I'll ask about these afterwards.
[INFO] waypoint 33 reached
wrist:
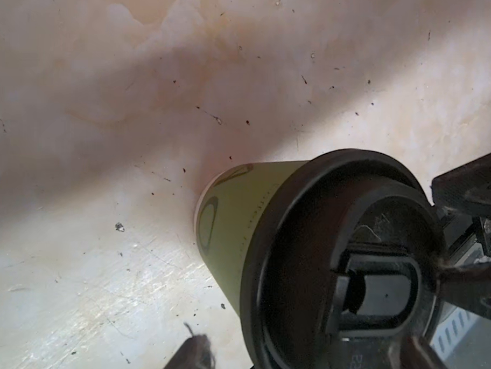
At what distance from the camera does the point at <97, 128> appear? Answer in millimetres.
193 millimetres

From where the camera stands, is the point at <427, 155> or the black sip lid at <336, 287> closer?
the black sip lid at <336, 287>

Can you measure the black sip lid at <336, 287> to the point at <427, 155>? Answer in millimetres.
240 millimetres

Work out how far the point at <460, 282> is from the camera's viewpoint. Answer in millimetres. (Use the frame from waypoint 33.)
122 millimetres

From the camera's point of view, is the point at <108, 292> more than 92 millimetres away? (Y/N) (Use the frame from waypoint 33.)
Y

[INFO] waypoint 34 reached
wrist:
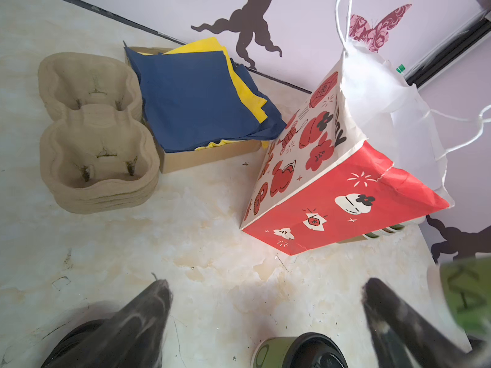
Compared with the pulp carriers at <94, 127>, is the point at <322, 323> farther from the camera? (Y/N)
Y

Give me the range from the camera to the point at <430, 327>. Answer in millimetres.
62 millimetres

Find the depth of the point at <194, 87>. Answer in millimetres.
398 millimetres

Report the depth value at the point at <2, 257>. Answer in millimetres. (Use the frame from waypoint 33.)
186 millimetres

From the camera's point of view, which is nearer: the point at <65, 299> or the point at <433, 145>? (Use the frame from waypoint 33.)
the point at <65, 299>

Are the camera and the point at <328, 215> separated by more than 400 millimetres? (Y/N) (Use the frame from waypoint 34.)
N

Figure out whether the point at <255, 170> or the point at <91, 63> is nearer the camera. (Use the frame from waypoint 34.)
the point at <91, 63>

